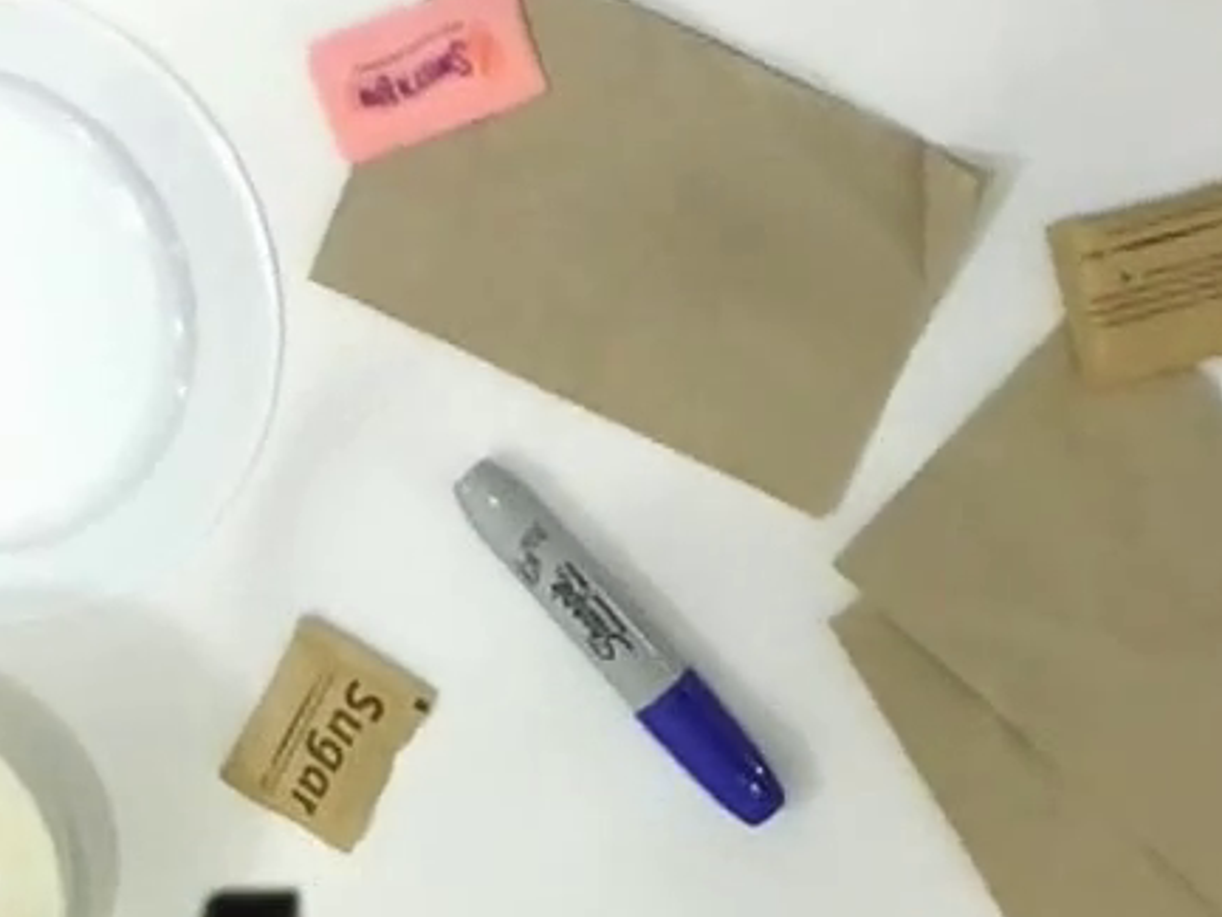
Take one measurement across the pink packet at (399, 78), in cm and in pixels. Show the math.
Real size ≈ 6.1 cm
Opposite edges: (324, 107), (527, 31)
Apparent size = √((527 - 324)² + (107 - 31)²) = 217 px
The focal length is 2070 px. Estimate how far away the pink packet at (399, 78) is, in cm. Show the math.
Depth = focal length · real size / apparent size = 2070 · 6.1 / 217 = 58.2 cm
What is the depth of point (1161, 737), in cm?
61.3
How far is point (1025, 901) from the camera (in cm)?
63.9
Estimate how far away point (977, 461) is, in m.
0.593
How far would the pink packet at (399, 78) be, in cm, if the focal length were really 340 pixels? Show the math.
Depth = focal length · real size / apparent size = 340 · 6.1 / 217 = 9.6 cm
